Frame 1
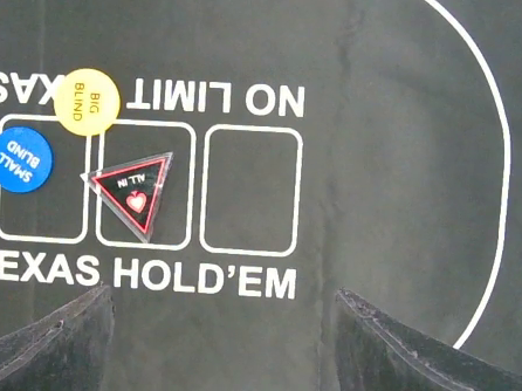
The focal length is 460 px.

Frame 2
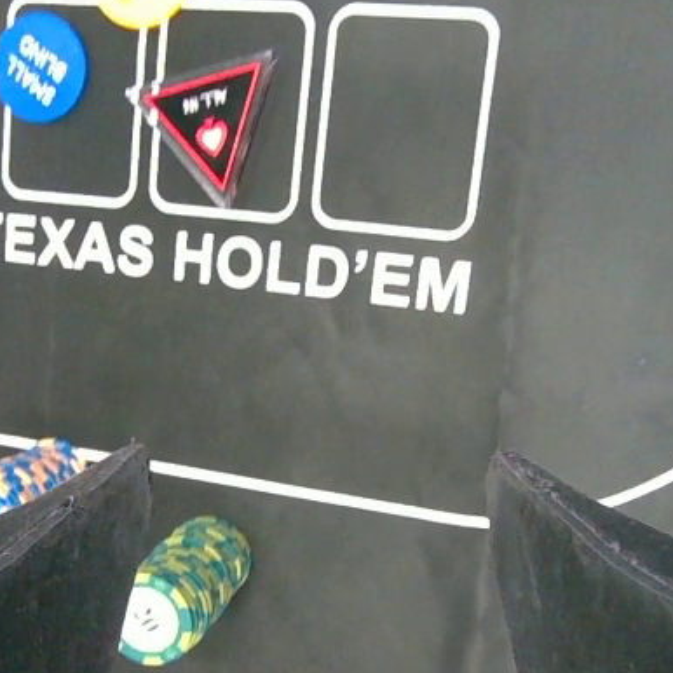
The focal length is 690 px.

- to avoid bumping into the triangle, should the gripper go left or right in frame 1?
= right
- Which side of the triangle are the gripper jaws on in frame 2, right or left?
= right
